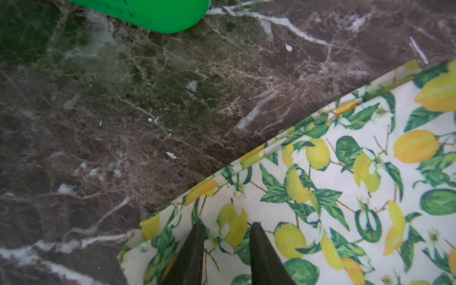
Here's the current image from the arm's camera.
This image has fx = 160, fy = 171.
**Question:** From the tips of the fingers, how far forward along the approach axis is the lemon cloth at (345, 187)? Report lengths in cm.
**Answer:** 2.7

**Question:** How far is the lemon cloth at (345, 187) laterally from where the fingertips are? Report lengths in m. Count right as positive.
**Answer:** +0.087

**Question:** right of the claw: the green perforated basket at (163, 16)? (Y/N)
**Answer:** N

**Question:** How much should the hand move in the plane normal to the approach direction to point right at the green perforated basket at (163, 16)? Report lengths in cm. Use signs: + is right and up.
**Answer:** -3.6, +10.8

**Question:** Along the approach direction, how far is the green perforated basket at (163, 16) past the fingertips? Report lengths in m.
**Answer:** 0.057

